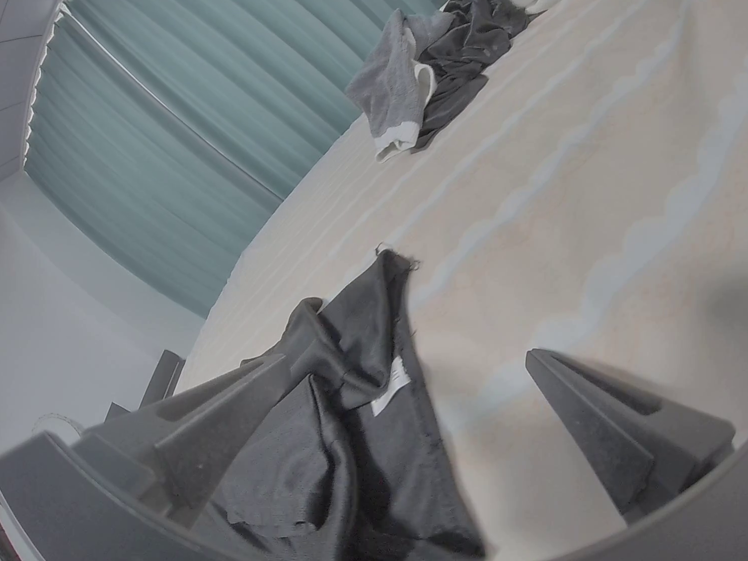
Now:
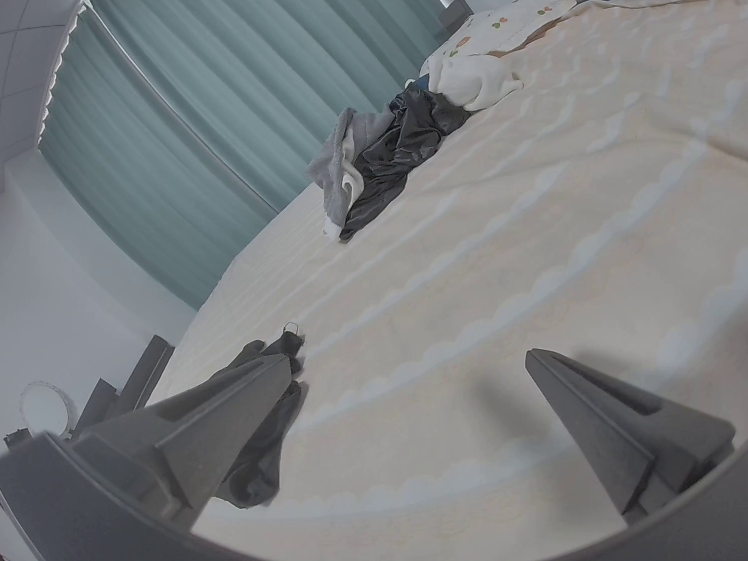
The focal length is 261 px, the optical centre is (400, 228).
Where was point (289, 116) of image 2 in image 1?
[288, 95]
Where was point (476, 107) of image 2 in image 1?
[538, 9]
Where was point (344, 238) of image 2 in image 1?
[422, 143]
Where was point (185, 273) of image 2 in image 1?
[192, 280]
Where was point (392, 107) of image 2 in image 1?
[450, 8]
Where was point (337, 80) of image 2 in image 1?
[336, 53]
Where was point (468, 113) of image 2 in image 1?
[530, 16]
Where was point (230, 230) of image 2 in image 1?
[234, 227]
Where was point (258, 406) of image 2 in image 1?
on the gripper
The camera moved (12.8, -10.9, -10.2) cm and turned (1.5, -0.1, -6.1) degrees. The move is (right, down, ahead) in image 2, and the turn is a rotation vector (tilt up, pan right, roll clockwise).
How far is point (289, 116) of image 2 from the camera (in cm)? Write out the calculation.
In image 1: (288, 95)
Lens distortion: too large to triangulate
Depth by eye ~ 149.7 cm
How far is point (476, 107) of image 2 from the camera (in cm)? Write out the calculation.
In image 1: (538, 9)
Lens distortion: too large to triangulate
Depth by eye ~ 41.9 cm
